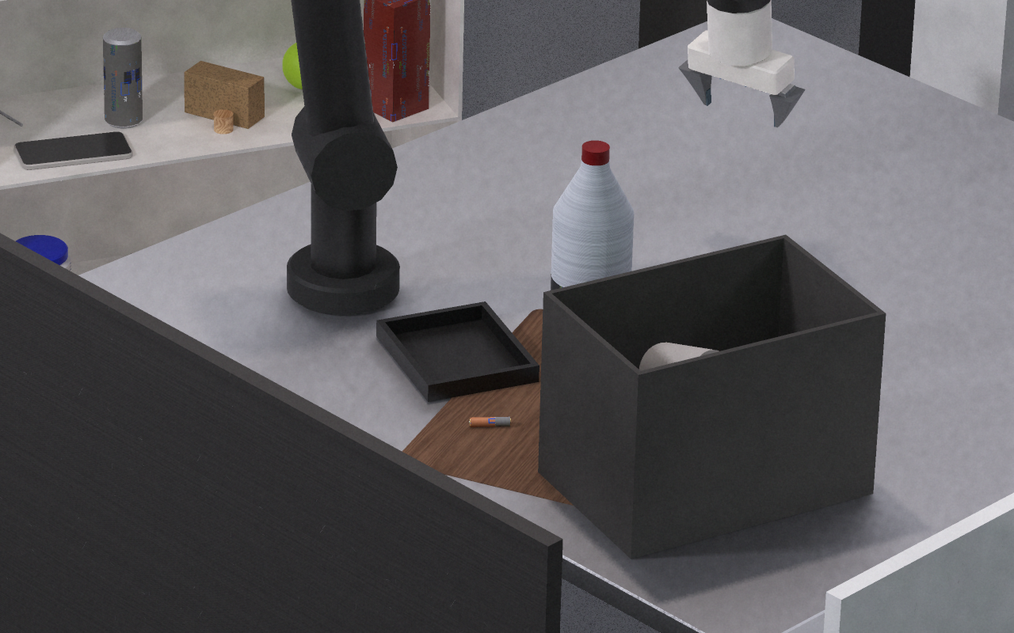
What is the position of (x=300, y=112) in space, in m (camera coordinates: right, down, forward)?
(-0.235, -0.233, 5.247)

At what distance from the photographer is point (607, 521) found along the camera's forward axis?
4832 millimetres

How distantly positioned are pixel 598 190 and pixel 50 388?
625mm

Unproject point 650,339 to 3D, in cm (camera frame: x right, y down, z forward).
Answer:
(15.4, 2.4, 494.2)

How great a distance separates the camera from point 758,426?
15.774ft

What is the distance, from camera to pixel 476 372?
5140 mm

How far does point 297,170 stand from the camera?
6719mm

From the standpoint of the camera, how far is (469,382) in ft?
16.712

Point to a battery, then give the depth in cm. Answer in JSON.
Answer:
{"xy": [489, 422], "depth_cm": 503.3}

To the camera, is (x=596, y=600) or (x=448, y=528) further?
(x=596, y=600)

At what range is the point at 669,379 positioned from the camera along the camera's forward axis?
15.484 ft

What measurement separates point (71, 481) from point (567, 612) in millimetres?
1126

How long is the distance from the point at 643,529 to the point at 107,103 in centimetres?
182.2

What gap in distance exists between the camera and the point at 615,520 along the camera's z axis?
481.5 centimetres

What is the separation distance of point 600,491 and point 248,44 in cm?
191.0

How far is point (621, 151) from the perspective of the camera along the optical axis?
564.6cm

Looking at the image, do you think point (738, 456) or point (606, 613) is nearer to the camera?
point (738, 456)

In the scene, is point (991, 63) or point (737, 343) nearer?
point (737, 343)
